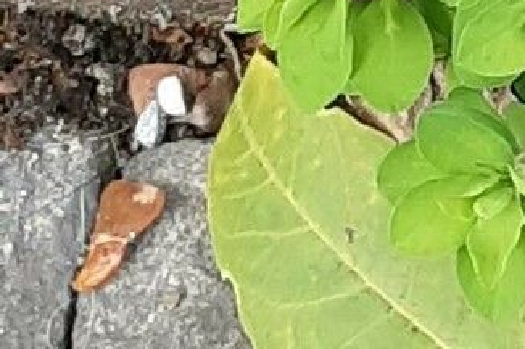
<question>In this image, which is closer: the gray stone at (x=166, y=270) or the euphorbia peplus plant at (x=503, y=24)?
1) the euphorbia peplus plant
2) the gray stone</question>
<answer>1</answer>
